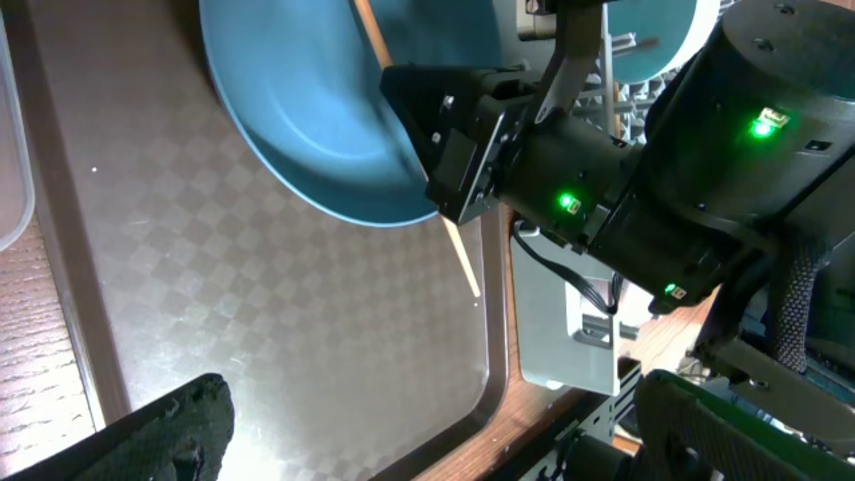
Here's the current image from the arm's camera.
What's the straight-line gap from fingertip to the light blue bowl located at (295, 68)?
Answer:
approx. 9.0 inches
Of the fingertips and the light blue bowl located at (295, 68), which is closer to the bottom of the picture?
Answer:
the fingertips
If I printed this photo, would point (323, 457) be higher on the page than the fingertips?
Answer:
no
